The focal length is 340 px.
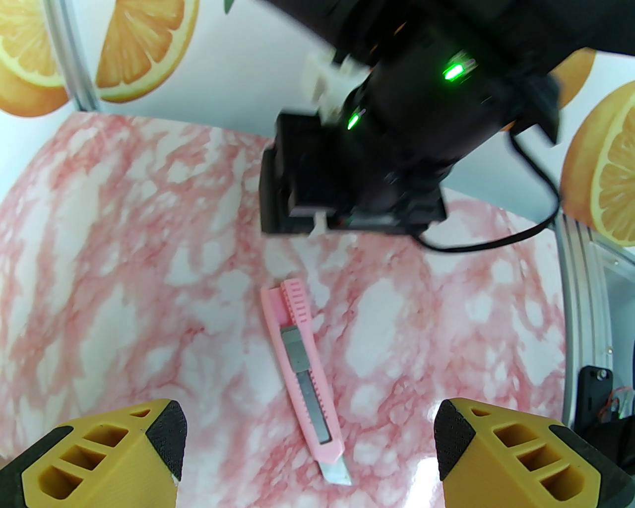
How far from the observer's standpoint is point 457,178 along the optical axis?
0.373 meters

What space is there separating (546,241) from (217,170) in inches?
15.29

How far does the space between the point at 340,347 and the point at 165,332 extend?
0.137 metres

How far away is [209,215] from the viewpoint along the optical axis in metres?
0.298

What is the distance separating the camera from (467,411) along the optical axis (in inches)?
3.04

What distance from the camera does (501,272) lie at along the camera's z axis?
0.977 feet

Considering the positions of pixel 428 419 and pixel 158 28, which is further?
pixel 158 28

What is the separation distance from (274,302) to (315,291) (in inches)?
1.38

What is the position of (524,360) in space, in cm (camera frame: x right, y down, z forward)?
(20.3, 9.9, 25.3)

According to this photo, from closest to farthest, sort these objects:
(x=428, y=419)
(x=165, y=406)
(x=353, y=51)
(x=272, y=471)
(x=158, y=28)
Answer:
(x=165, y=406), (x=353, y=51), (x=272, y=471), (x=428, y=419), (x=158, y=28)

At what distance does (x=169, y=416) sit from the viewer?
82 mm

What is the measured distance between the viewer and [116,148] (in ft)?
1.098

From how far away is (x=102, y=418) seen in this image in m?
0.068

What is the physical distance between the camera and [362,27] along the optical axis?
0.101 meters

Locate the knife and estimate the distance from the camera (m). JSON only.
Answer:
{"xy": [306, 381], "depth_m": 0.225}

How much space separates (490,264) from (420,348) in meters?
0.122

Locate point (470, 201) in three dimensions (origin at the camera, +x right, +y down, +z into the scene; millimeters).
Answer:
(181, -61, 340)

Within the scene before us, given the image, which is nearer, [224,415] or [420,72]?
[420,72]
